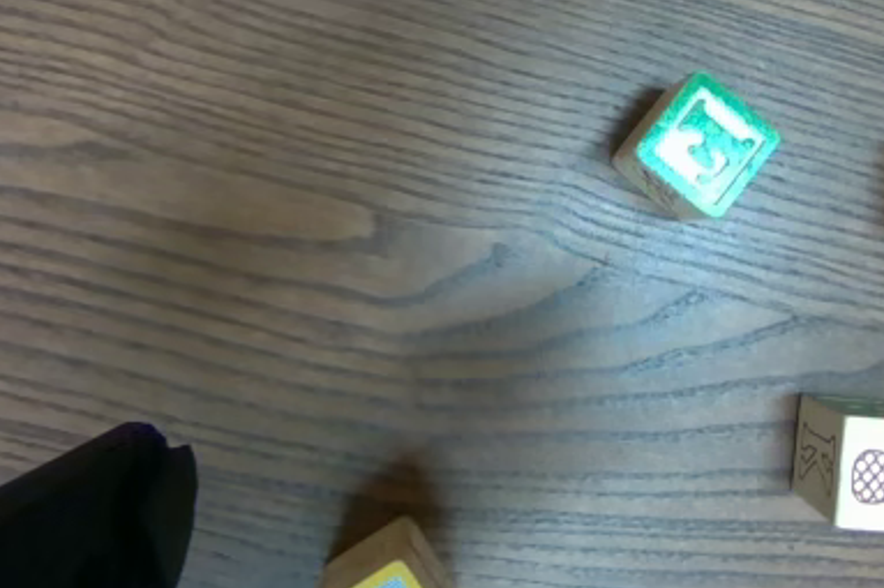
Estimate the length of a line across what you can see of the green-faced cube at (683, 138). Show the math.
True size ≈ 3.3 cm
Edges: (649, 111), (744, 187)
Size in pixels = √((744 − 649)² + (187 − 111)²) = 122 px
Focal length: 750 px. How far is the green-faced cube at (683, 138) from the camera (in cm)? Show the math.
Distance from the camera = focal length × true size ÷ size in pixels = 750 × 3.3 ÷ 122 = 20.3 cm
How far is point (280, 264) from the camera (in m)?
0.219
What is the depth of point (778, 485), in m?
0.231
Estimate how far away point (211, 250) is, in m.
0.217
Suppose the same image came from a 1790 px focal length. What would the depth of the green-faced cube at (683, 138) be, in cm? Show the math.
Distance from the camera = focal length × true size ÷ size in pixels = 1790 × 3.3 ÷ 122 = 48.4 cm
